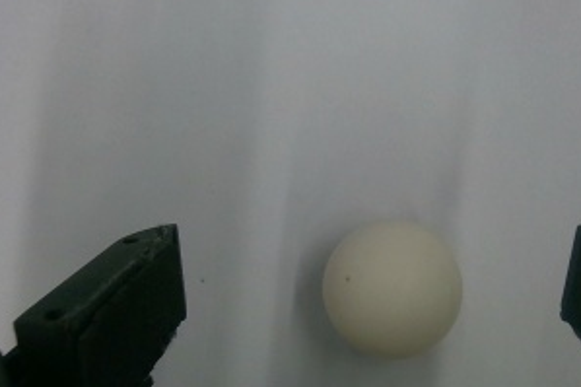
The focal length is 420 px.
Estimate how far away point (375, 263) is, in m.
0.11
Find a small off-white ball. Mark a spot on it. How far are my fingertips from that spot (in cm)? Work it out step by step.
Where the fingertips would meet: at (374, 240), depth ≈ 11.2 cm
Small off-white ball: at (391, 288), depth ≈ 10.9 cm
Ahead = object depth − fingertip depth = 10.9 − 11.2 = -0.3 cm
Right of the fingertips ≈ 0.4 cm
Down from the fingertips ≈ 1.2 cm
Distance = √(ahead² + right² + down²) = √((-0.3)² + 0.4² + 1.2²) = 1.3 cm
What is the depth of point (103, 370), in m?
0.07
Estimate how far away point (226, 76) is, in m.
0.15
